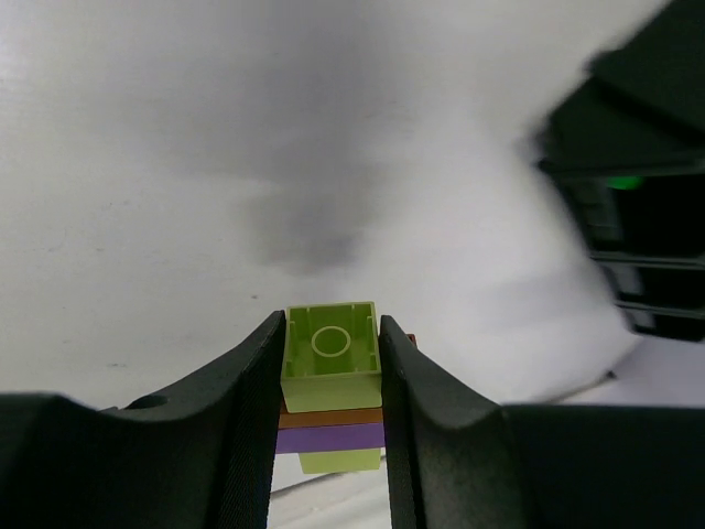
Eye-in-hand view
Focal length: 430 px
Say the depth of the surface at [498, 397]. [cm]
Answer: 52.6
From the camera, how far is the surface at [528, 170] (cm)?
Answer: 25.3
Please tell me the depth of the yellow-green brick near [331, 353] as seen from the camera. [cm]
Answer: 14.5
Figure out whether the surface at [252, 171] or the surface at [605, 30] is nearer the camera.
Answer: surface at [252, 171]
